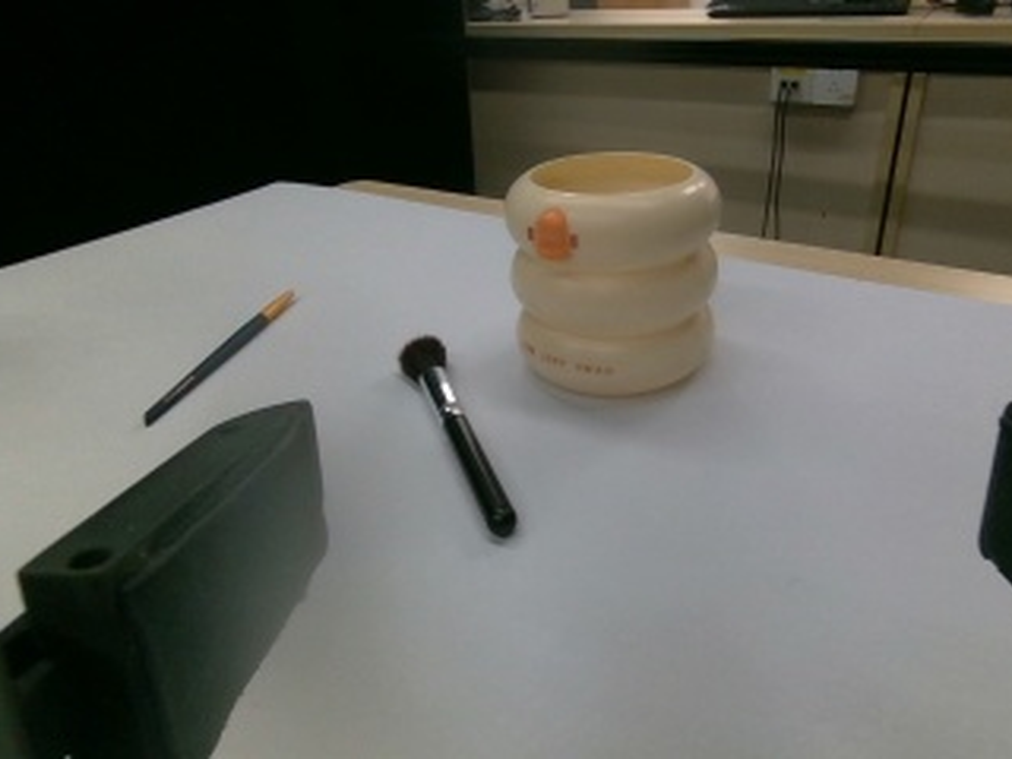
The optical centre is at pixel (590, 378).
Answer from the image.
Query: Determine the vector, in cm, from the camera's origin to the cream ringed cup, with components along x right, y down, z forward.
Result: (1.1, -5.0, 29.5)
